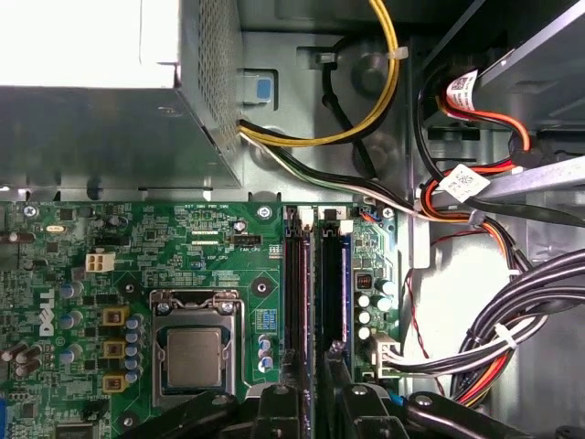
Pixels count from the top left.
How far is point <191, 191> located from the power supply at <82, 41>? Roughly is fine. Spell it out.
fifteen centimetres
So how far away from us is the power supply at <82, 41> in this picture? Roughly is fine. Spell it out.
seven centimetres
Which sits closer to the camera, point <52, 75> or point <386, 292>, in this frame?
point <52, 75>
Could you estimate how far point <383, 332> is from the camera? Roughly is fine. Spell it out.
twenty-one centimetres
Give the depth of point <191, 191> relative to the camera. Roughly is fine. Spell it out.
twenty-two centimetres
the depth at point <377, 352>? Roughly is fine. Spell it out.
nineteen centimetres
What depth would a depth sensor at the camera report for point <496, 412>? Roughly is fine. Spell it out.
twenty-three centimetres
